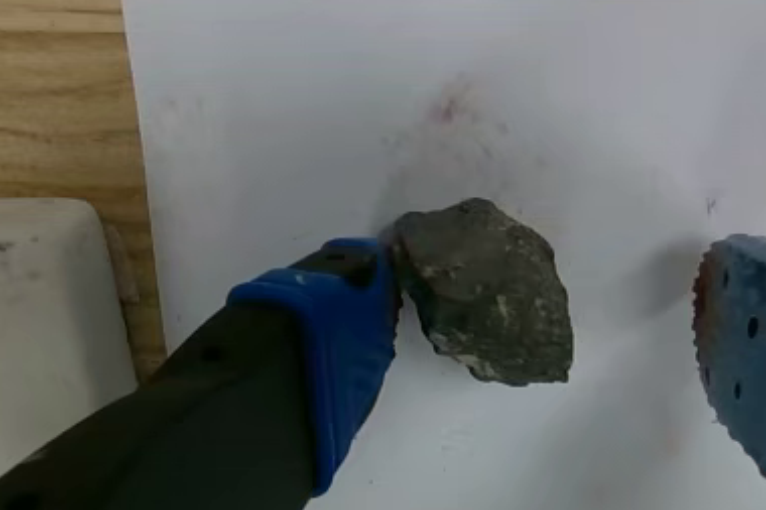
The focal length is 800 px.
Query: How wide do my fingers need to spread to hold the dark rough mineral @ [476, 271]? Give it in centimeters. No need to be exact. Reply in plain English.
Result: It's about 2 cm across.
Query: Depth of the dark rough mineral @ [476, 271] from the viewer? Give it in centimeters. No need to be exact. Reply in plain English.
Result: Depth: 11 cm.
